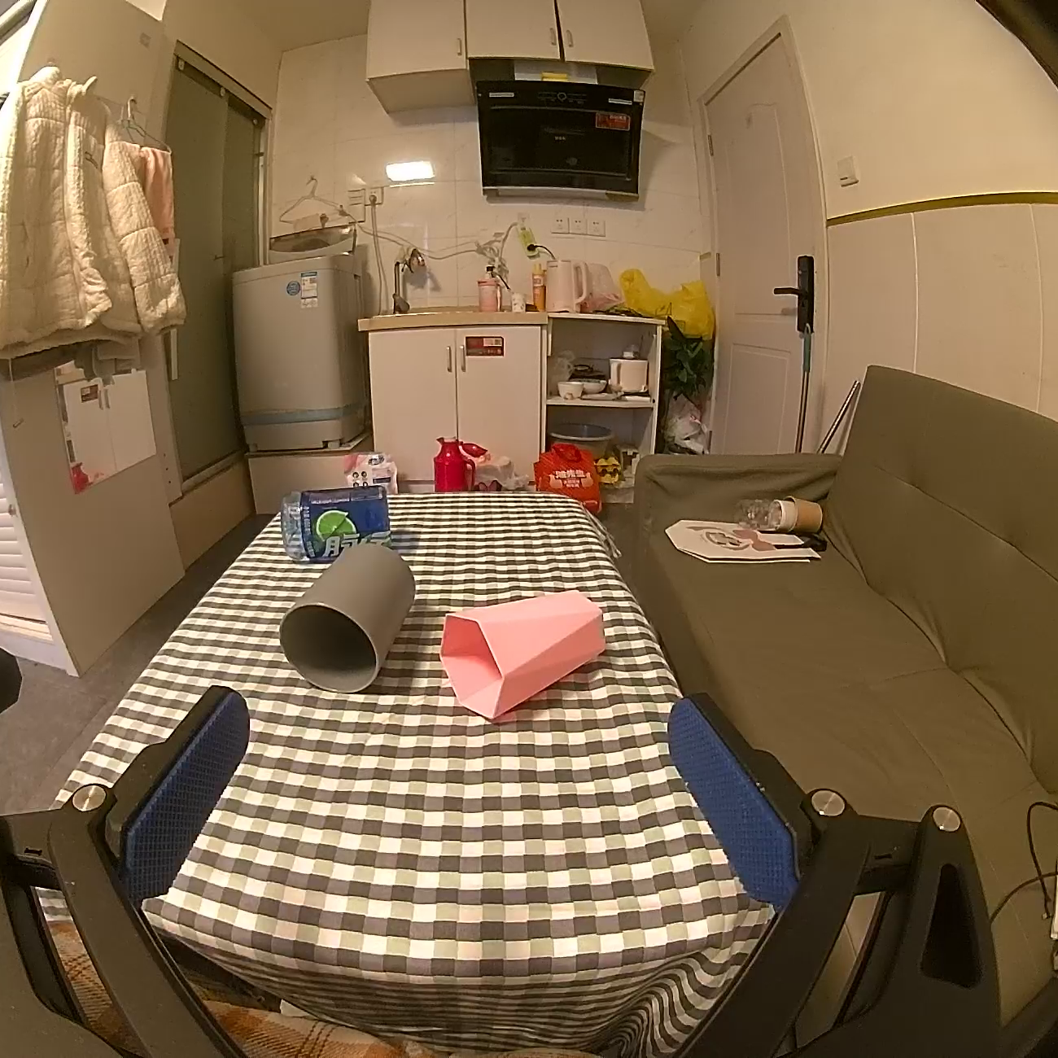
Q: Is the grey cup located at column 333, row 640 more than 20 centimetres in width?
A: No.
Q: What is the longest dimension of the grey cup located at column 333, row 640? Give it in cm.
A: 11.3 centimetres, roughly.
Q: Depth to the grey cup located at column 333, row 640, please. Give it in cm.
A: Estimated at 36.4 centimetres.
